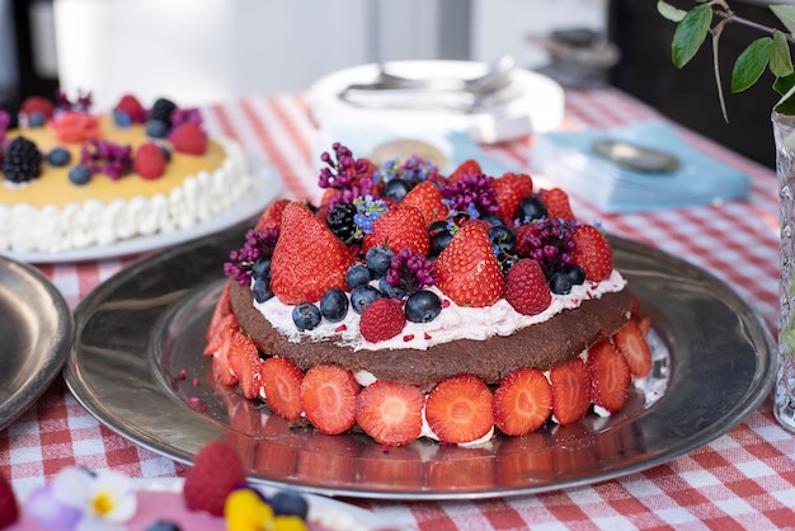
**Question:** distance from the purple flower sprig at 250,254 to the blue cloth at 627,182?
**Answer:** Estimated: 39.3 centimeters.

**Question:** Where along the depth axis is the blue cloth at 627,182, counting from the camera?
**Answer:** Looks like 116.3 centimeters.

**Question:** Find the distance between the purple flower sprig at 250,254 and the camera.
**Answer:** Looks like 86.0 centimeters.

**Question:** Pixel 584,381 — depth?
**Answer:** Around 82.5 centimeters.

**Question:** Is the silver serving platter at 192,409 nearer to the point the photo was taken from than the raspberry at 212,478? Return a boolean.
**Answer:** False

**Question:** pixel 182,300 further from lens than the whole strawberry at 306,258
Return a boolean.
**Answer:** True

